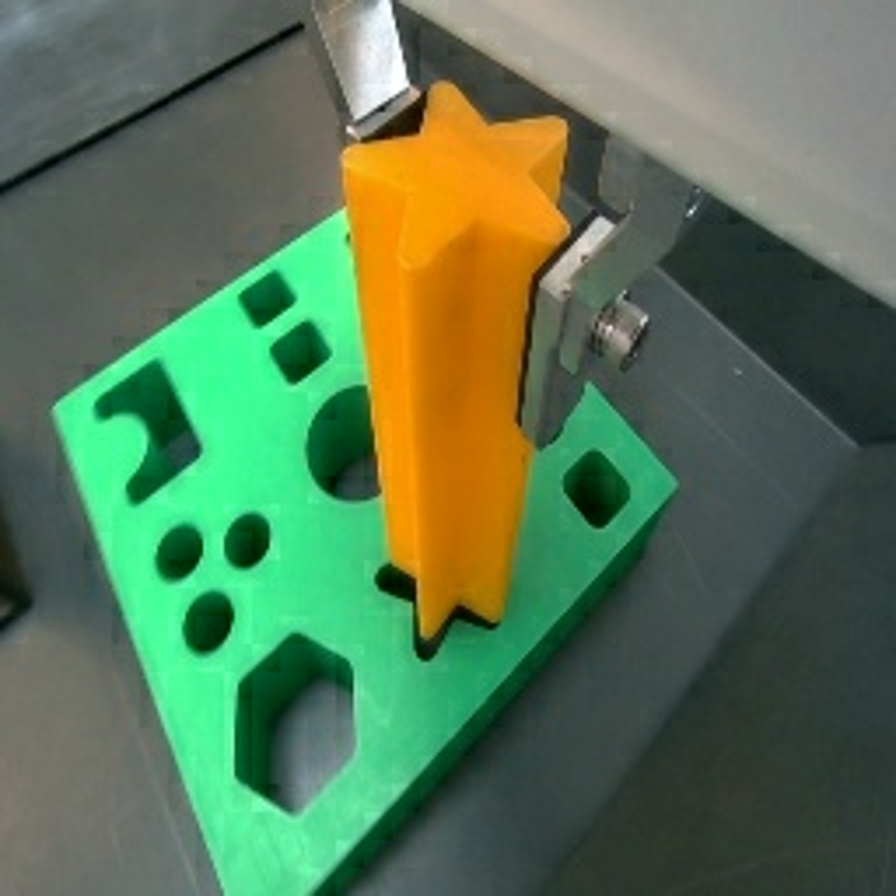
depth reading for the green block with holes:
10.3 inches
